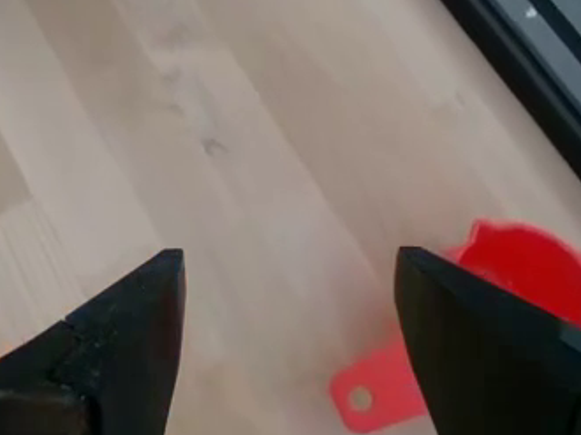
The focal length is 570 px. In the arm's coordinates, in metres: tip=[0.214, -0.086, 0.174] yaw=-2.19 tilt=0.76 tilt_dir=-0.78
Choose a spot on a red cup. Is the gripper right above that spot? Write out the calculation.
Red cup: at (532, 284)
Going straight down, the gripper lands at: (196, 355)
Gap right in the image ≈ 0.175 m
Gap up in the image ≈ 0.037 m
Image right, in the arm's axes = (cos(yaw), sin(yaw)) = (cos(-2.19), sin(-2.19)) = (-0.580, -0.814)
Image up, in the arm's axes = (-sin(yaw), cos(yaw)) = (0.814, -0.580)
Move = gap right × image right + gap up × image up = 0.175 × (-0.580, -0.814) + 0.037 × (0.814, -0.580) = (-0.071, -0.164) m
Goal = tip + move = (0.214, -0.086) + (-0.071, -0.164) = (0.143, -0.250) m
Distance to move = √((-0.071)² + (-0.164)²) = 0.179 m
Lined up (within 0.02 m)? 0.179 ≥ 0.02, so no
